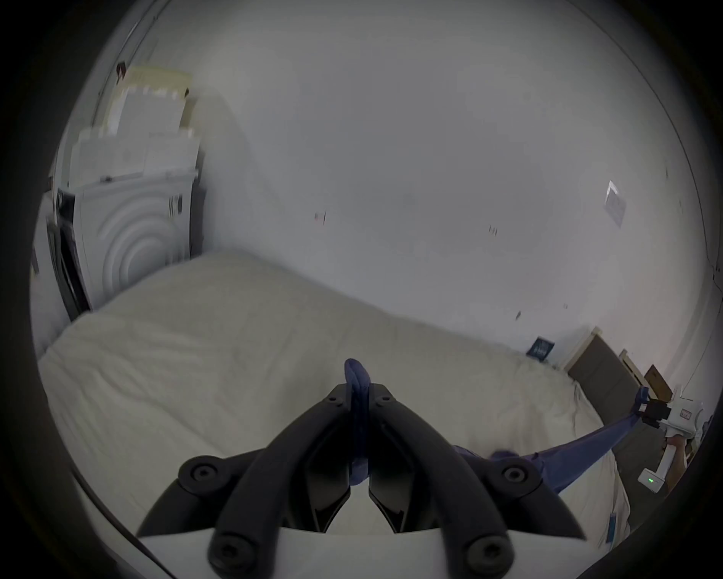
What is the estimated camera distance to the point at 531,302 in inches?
31.66

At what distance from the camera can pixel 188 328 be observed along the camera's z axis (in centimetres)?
42.6

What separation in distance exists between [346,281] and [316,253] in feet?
0.559

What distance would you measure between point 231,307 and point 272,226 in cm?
42.5

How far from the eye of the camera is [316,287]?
33.14 inches

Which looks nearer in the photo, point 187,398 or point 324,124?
point 187,398

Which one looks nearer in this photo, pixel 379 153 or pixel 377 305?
pixel 379 153

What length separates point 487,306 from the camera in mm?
845

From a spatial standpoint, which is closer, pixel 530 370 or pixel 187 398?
pixel 187 398

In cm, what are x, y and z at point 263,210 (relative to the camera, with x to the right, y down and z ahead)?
(-41.1, -33.6, 81.6)

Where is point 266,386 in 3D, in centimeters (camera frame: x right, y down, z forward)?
(-19.9, 20.4, 39.8)

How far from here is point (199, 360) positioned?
1.217ft

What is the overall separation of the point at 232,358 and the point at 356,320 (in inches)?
16.58

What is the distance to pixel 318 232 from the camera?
82.6 cm

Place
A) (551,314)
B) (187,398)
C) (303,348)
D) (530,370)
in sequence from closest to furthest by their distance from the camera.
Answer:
(187,398)
(303,348)
(530,370)
(551,314)

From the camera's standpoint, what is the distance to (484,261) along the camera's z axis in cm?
77.0

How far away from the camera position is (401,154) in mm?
662

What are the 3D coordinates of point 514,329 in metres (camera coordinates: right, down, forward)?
(0.748, 0.196, 0.874)

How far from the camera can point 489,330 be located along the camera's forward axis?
89.2 cm

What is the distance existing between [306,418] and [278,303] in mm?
637

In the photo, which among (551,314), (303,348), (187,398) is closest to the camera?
(187,398)

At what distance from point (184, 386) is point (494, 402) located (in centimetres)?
83.3

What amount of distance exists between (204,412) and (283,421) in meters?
0.156
